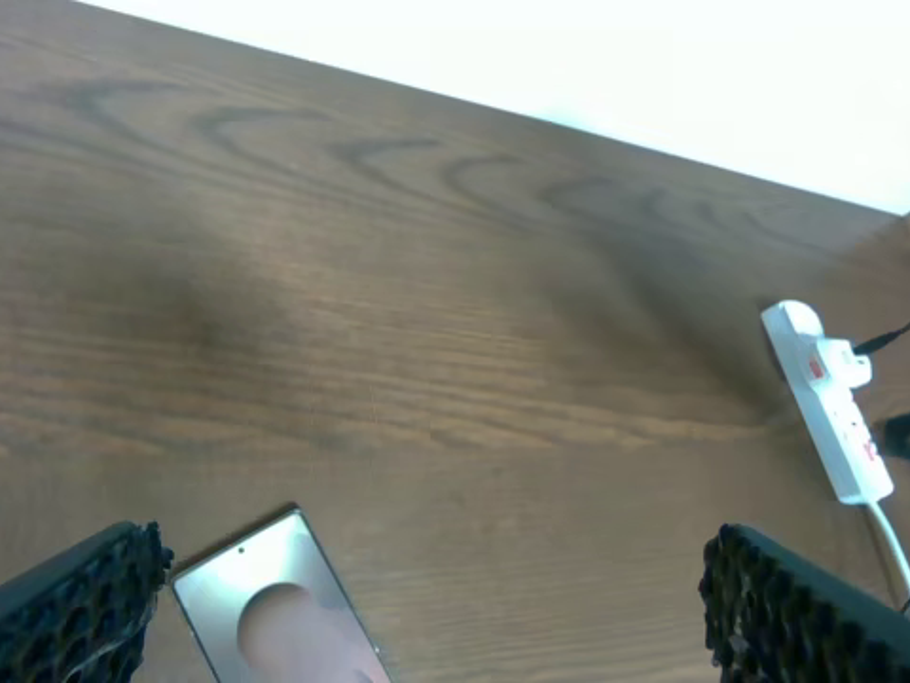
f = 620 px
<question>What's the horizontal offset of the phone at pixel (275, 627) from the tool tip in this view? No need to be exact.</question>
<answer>Left: 8 centimeters.</answer>
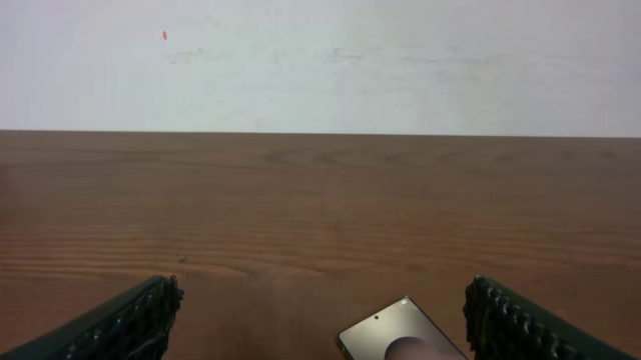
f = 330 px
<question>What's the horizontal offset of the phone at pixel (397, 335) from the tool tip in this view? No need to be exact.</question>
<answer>Right: 6 centimeters.</answer>
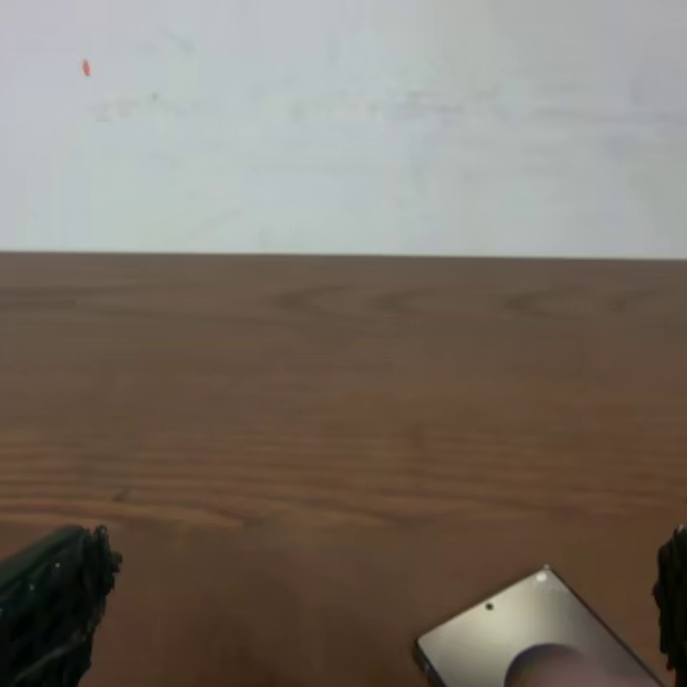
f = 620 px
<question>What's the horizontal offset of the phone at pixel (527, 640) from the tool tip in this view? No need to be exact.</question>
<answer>Right: 6 centimeters.</answer>
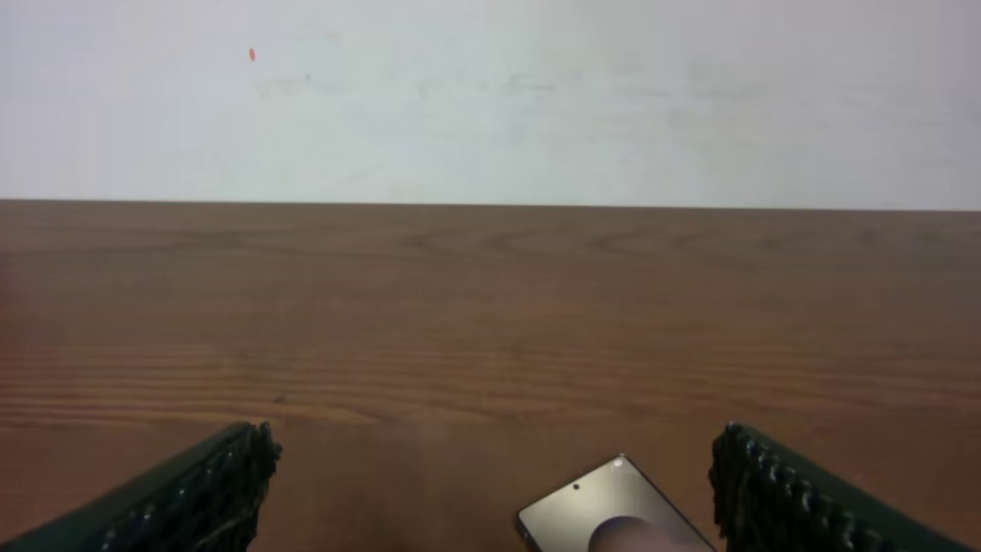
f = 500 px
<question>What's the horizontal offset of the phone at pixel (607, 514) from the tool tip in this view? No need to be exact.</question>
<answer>Right: 6 centimeters.</answer>
